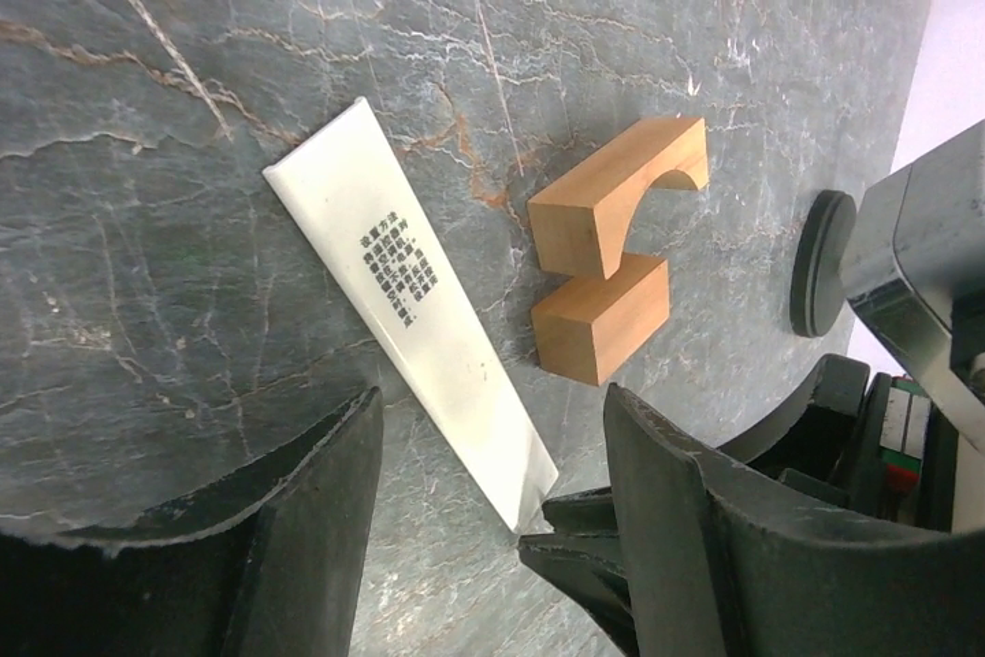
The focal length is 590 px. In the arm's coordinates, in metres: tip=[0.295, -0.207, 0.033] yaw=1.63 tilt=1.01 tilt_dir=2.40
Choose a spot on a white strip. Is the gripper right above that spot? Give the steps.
White strip: at (341, 185)
Where the gripper would land: (430, 385)
Error right in the image ~ -0.027 m
Error up in the image ~ 0.055 m
Image right, in the arm's axes = (cos(yaw), sin(yaw)) = (cos(1.63), sin(1.63)) = (-0.059, 0.998)
Image up, in the arm's axes = (-sin(yaw), cos(yaw)) = (-0.998, -0.059)
Move = error right * image right + error up * image up = -0.027 * (-0.059, 0.998) + 0.055 * (-0.998, -0.059) = (-0.053, -0.030) m
New position = tip + move = (0.295, -0.207) + (-0.053, -0.030) = (0.242, -0.237) m
Length of the move = sqrt((-0.053)**2 + (-0.030)**2) = 0.061 m
Lined up (within 0.02 m)? 0.061 >= 0.02, so no
